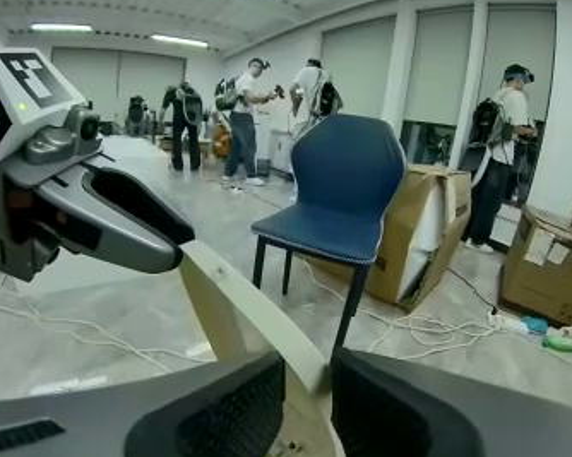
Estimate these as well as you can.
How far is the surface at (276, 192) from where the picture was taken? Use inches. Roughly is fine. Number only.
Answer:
127
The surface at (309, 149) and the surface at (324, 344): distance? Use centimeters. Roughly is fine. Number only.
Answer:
80
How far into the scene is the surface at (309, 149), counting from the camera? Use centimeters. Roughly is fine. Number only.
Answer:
107
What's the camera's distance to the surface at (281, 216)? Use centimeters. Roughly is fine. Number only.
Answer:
93
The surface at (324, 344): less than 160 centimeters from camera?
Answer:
yep
